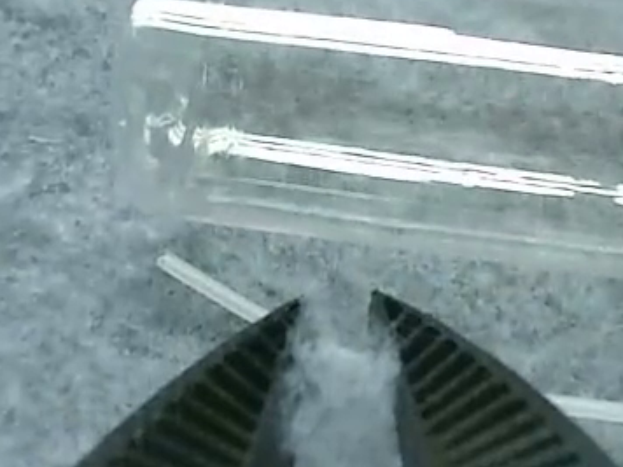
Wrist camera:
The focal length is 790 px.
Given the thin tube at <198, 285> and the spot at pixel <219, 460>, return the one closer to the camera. That's the spot at pixel <219, 460>.
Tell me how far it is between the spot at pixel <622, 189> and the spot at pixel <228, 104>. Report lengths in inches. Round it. I'd say 3 inches.
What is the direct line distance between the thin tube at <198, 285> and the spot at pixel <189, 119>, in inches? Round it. ~1 inch
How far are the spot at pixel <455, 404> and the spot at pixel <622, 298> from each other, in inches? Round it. Somewhere around 2 inches.
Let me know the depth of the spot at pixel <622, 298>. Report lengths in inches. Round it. Depth: 5 inches.
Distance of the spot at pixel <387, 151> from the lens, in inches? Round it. It's 5 inches away.
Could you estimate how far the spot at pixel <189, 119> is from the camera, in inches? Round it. Approximately 6 inches.
